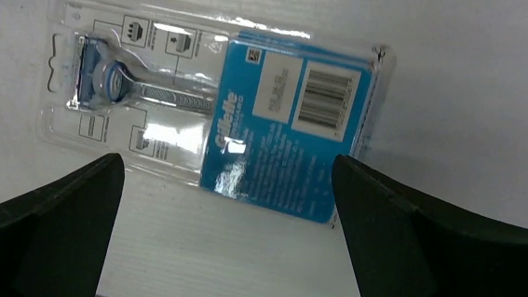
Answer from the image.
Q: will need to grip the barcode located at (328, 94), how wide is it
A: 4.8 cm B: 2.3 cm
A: B
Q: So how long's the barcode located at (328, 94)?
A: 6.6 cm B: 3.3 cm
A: B
